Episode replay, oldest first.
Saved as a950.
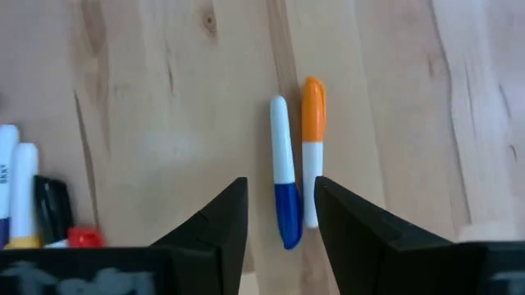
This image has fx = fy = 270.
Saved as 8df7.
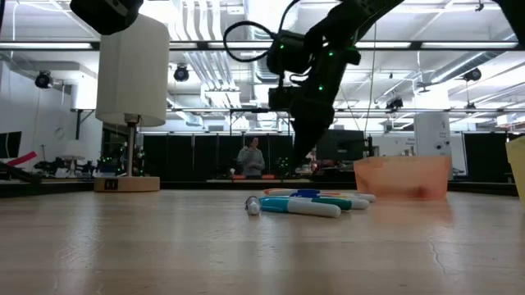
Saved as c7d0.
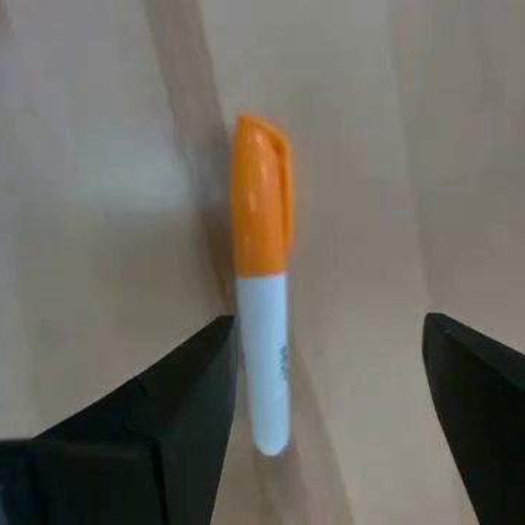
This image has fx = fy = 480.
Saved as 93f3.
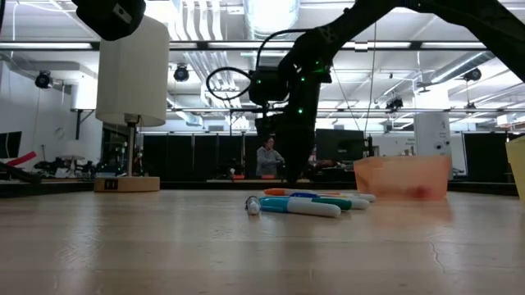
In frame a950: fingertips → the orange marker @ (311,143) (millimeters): 54
